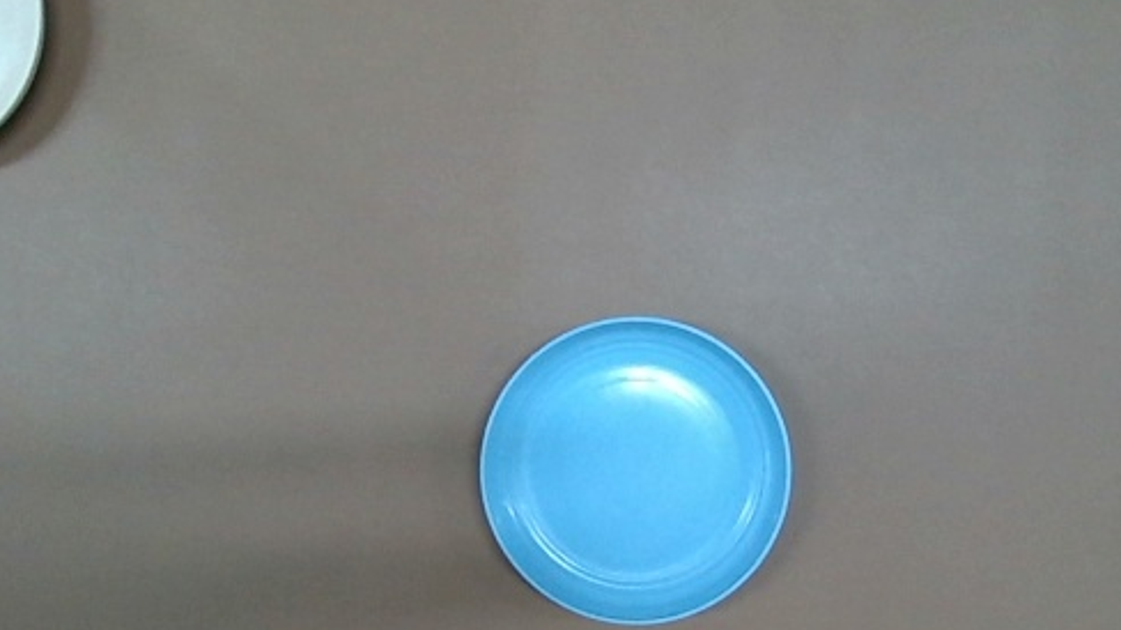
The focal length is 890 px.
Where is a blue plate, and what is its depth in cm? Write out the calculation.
Pixel: (637, 472)
Opposite edges: (478, 471), (793, 471)
Span in the image = 793 - 478 = 315 px
Actual span ≈ 20.0 cm
Distance = focal length × actual span / span in the image = 890 × 20.0 / 315 = 56.5 cm
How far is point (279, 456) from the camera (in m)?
0.591
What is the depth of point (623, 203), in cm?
57.0
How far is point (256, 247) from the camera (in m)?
0.576
